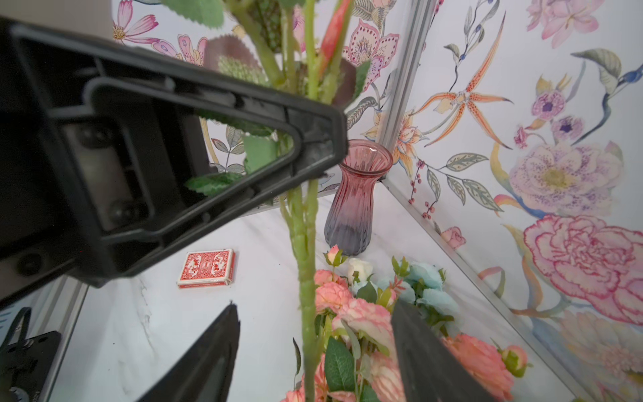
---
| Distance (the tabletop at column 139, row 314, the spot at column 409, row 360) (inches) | 18.7 |
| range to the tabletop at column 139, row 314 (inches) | 15.3 |
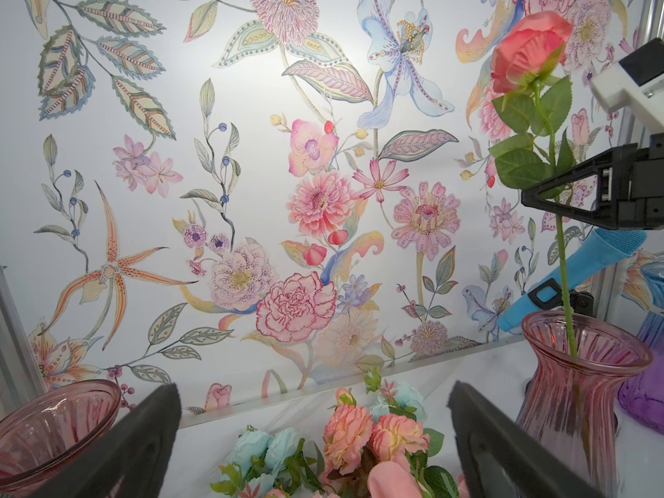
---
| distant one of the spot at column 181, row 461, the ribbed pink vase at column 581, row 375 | spot at column 181, row 461 |
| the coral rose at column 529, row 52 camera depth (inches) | 9.8 |
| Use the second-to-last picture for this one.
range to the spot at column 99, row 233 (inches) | 2.5 |
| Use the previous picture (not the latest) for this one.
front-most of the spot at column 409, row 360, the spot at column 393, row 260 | spot at column 409, row 360 |
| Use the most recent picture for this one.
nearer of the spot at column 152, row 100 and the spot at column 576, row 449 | spot at column 576, row 449 |
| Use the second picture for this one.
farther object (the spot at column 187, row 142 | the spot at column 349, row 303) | spot at column 349, row 303 |
